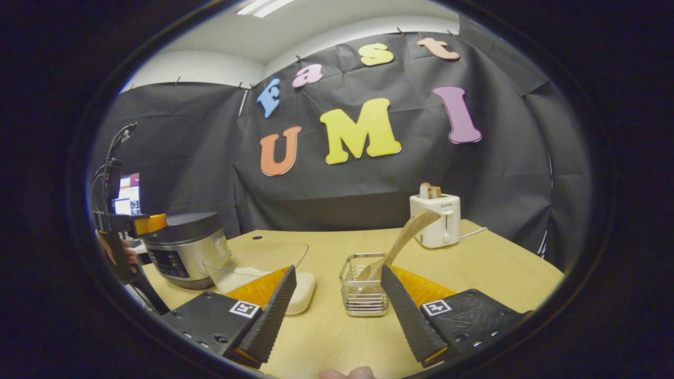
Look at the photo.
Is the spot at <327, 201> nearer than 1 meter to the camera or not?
yes
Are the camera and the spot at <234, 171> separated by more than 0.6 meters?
yes
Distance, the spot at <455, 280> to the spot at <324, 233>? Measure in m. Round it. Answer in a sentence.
Between the spot at <455, 280> and the spot at <324, 233>, the distance is 0.64 meters.
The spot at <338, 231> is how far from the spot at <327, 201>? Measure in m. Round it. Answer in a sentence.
The estimated distance from the spot at <338, 231> to the spot at <327, 201> is 0.17 meters.
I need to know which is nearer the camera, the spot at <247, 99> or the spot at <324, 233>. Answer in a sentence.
In the comparison between the spot at <247, 99> and the spot at <324, 233>, the closer to the camera is the spot at <324, 233>.
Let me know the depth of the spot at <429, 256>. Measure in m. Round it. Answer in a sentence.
Seen from the camera, the spot at <429, 256> lies at a depth of 0.41 meters.
